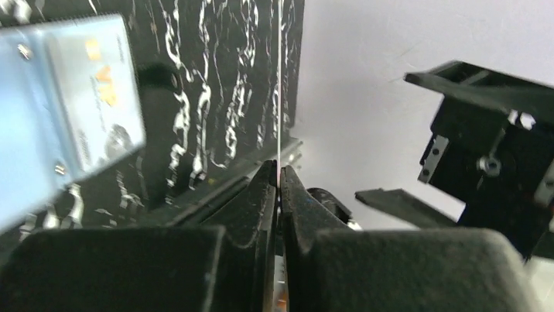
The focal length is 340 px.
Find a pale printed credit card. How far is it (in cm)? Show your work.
Pixel: (87, 50)
Edges: (82, 26), (118, 159)
Span in pixels = √((118 − 82)² + (159 − 26)²) = 138 px
True span ≈ 9.3 cm
Distance = focal length × true span / span in pixels = 340 × 9.3 / 138 = 22.9 cm
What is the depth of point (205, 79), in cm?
35.3
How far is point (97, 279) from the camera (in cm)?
3.0
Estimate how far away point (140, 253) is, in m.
0.03
